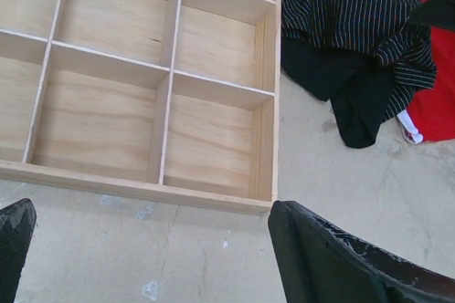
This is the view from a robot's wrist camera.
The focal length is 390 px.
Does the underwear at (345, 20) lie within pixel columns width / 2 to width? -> yes
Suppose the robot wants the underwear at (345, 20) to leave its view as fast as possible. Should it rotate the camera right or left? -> left
